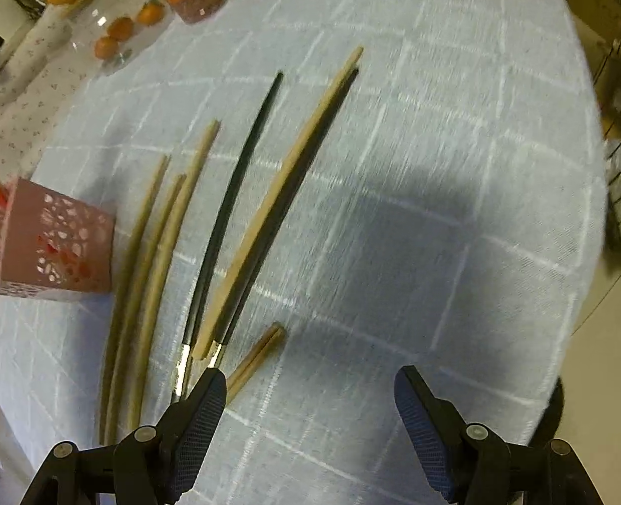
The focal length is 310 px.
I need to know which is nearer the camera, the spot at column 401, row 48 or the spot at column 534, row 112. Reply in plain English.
Of the spot at column 401, row 48 and the spot at column 534, row 112, the one in front from the camera's view is the spot at column 534, row 112.
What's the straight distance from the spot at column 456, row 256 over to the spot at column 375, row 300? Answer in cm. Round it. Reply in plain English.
The vector from the spot at column 456, row 256 to the spot at column 375, row 300 has a length of 5 cm.
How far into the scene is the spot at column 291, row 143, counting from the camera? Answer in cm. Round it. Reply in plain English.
Measured from the camera, the spot at column 291, row 143 is 19 cm away.
